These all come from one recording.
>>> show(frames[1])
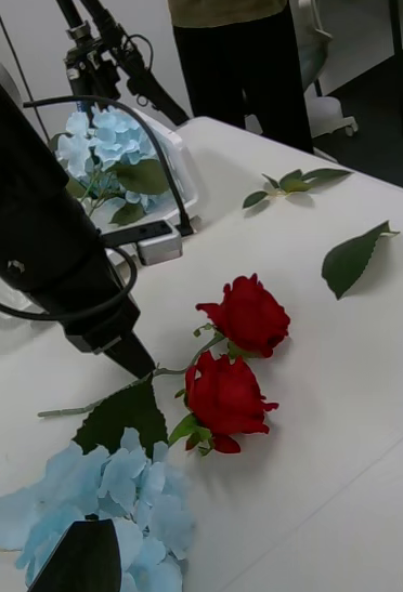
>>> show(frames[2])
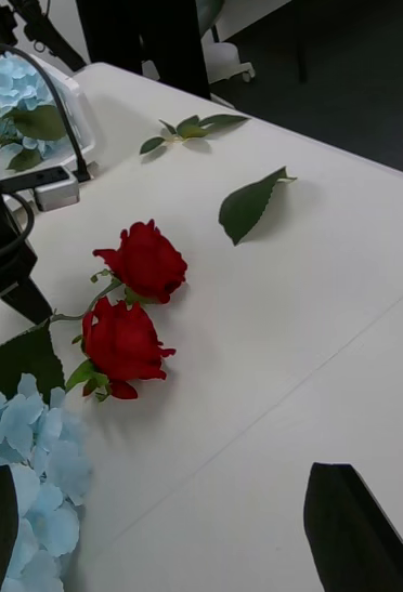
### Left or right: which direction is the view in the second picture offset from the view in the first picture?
right

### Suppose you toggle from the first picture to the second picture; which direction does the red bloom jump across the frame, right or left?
left

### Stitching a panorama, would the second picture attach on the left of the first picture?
no

